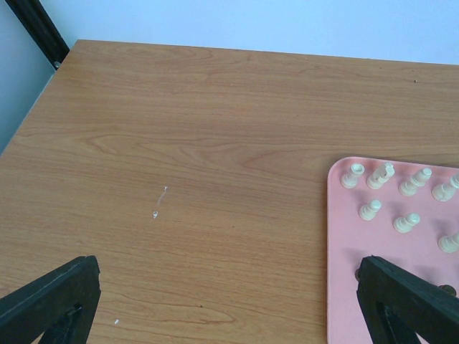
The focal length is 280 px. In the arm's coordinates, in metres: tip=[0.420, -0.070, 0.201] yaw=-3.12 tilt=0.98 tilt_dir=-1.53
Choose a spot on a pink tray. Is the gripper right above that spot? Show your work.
Pink tray: pixel (356, 238)
Going straight down, the gripper lands at: (233, 316)
Offset right in the image: about 0.125 m
Offset up in the image: about 0.071 m
Image right, in the arm's axes = (cos(yaw), sin(yaw)) = (cos(-3.12), sin(-3.12)) = (-1.000, -0.022)
Image up, in the arm's axes = (-sin(yaw), cos(yaw)) = (0.022, -1.000)
Move = offset right * image right + offset up * image up = 0.125 * (-1.000, -0.022) + 0.071 * (0.022, -1.000) = (-0.123, -0.074) m
Goal = tip + move = (0.420, -0.070) + (-0.123, -0.074) = (0.297, -0.144) m
Distance to move = sqrt((-0.123)^2 + (-0.074)^2) = 0.144 m
Lined up (within 0.02 m)? 0.144 >= 0.02, so no
